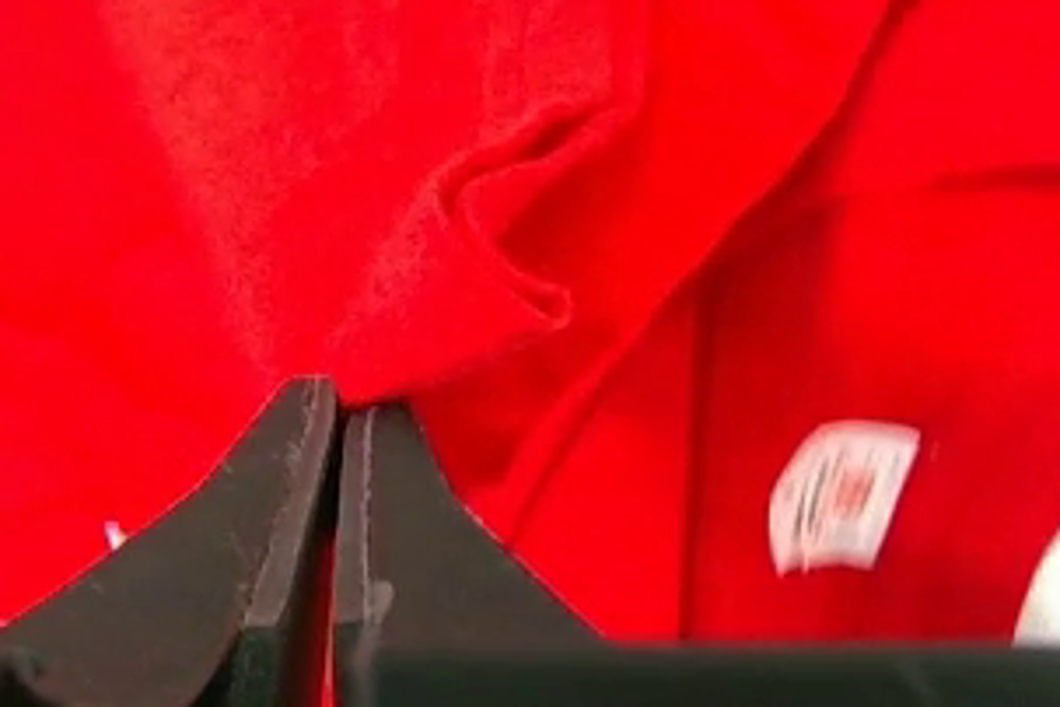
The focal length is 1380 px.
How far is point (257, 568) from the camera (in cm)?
9.5
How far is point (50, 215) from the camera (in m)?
0.335
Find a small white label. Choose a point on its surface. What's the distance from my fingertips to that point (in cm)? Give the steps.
Where the fingertips would meet: pixel (341, 422), depth: about 14.9 cm
Small white label: pixel (841, 495), depth: about 25.2 cm
Forward = object depth - fingertip depth = 25.2 - 14.9 = 10.3 cm
Right of the fingertips: about 8.8 cm
Down from the fingertips: about 2.5 cm
Straight-line distance = sqrt(forward^2 + right^2 + down^2) = sqrt(10.3^2 + 8.8^2 + 2.5^2) = 13.8 cm
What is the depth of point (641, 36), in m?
0.256
